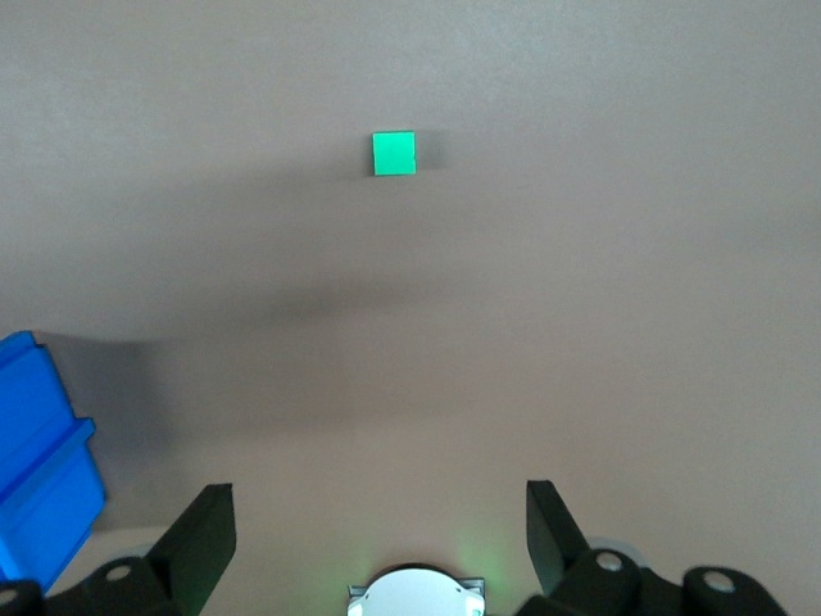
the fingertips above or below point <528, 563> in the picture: above
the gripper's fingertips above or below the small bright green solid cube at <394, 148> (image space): below
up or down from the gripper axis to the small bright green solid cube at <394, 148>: up
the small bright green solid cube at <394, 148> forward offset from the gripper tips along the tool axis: 28.9 cm
